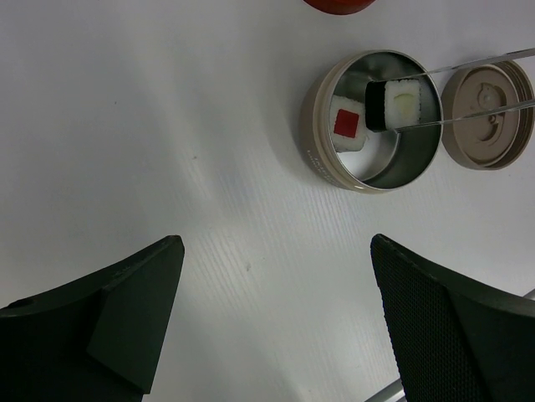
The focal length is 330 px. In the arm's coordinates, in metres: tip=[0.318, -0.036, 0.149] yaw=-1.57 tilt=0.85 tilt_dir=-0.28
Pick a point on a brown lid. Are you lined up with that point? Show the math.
Brown lid: pixel (486, 142)
Going straight down, the gripper lands at: (228, 215)
Offset right in the image ≈ 0.279 m
Offset up in the image ≈ 0.069 m
Image right, in the arm's axes = (cos(yaw), sin(yaw)) = (cos(-1.57), sin(-1.57)) = (0.001, -1.000)
Image up, in the arm's axes = (-sin(yaw), cos(yaw)) = (1.000, 0.001)
Move = offset right * image right + offset up * image up = 0.279 * (0.001, -1.000) + 0.069 * (1.000, 0.001) = (0.069, -0.279) m
Target = tip + move = (0.318, -0.036) + (0.069, -0.279) = (0.387, -0.315) m
Distance to move = sqrt(0.069^2 + (-0.279)^2) = 0.287 m
Lined up (within 0.02 m)? 0.287 >= 0.02, so no
